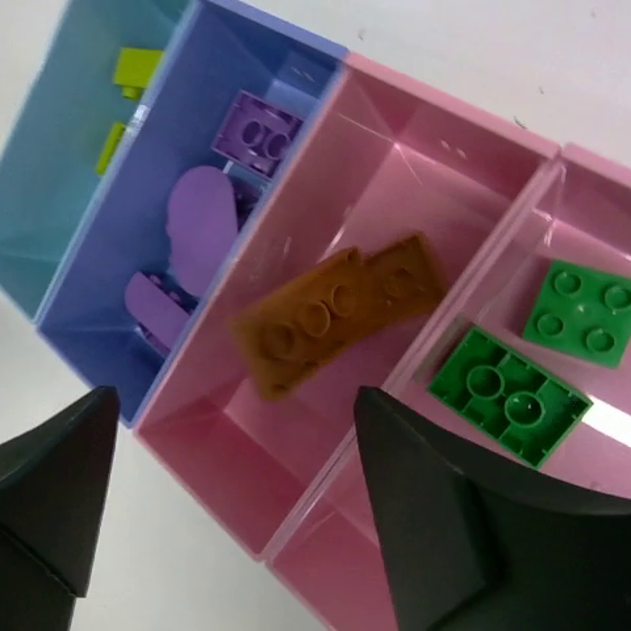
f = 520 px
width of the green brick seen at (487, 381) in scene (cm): 3.1
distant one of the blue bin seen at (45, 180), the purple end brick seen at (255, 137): blue bin
